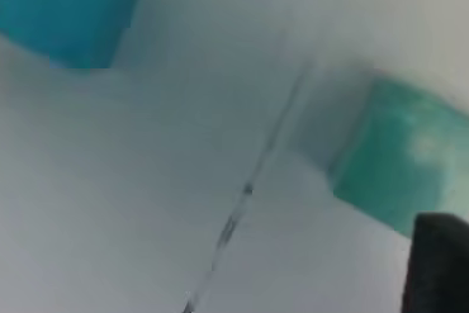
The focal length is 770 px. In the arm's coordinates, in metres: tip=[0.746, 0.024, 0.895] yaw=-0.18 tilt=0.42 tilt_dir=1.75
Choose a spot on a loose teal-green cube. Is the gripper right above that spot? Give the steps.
Loose teal-green cube: pixel (422, 156)
Spot straight below the gripper: (209, 134)
Gap right in the image ≈ 0.060 m
Gap up in the image ≈ 0.000 m
Image right, in the arm's axes = (cos(yaw), sin(yaw)) = (cos(-0.18), sin(-0.18)) = (0.984, -0.179)
Image up, in the arm's axes = (-sin(yaw), cos(yaw)) = (0.179, 0.984)
Move = gap right × image right + gap up × image up = 0.060 × (0.984, -0.179) + 0.000 × (0.179, 0.984) = (0.059, -0.011) m
Goal = tip + move = (0.746, 0.024) + (0.059, -0.011) = (0.805, 0.013) m
Length of the move = √(0.059² + (-0.011)²) = 0.060 m
Lined up (within 0.02 m)? 0.060 ≥ 0.02, so no
